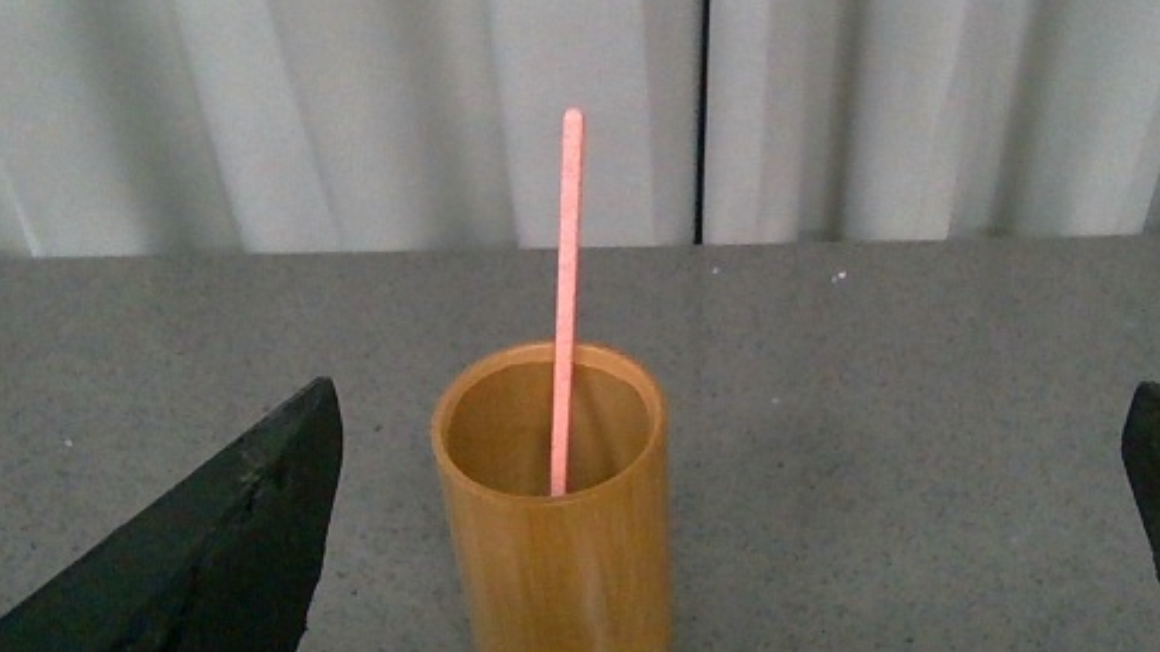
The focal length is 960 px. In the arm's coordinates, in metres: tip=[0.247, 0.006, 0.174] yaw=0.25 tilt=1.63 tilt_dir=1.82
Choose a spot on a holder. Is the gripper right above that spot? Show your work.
Holder: pixel (557, 564)
Going straight down, the gripper lands: below the picture
Error right in the picture ≈ -0.040 m
Error up in the picture ≈ 0.143 m
Picture right, in the arm's axes = (cos(yaw), sin(yaw)) = (cos(0.25), sin(0.25)) = (0.969, 0.247)
Picture up, in the arm's axes = (-sin(yaw), cos(yaw)) = (-0.247, 0.969)
Move = error right × picture right + error up × picture up = -0.040 × (0.969, 0.247) + 0.143 × (-0.247, 0.969) = (-0.074, 0.129) m
Goal = tip + move = (0.247, 0.006) + (-0.074, 0.129) = (0.173, 0.135) m
Length of the move = √((-0.074)² + 0.129²) = 0.149 m
Lined up (within 0.02 m)? 0.149 ≥ 0.02, so no
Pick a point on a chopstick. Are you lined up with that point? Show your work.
Chopstick: pixel (566, 276)
Going straight down, the gripper lands: below the picture
Error right in the picture ≈ -0.038 m
Error up in the picture ≈ 0.226 m
Picture right, in the arm's axes = (cos(yaw), sin(yaw)) = (cos(0.25), sin(0.25)) = (0.969, 0.247)
Picture up, in the arm's axes = (-sin(yaw), cos(yaw)) = (-0.247, 0.969)
Move = error right × picture right + error up × picture up = -0.038 × (0.969, 0.247) + 0.226 × (-0.247, 0.969) = (-0.093, 0.210) m
Goal = tip + move = (0.247, 0.006) + (-0.093, 0.210) = (0.154, 0.216) m
Length of the move = √((-0.093)² + 0.210²) = 0.230 m
Lined up (within 0.02 m)? 0.230 ≥ 0.02, so no
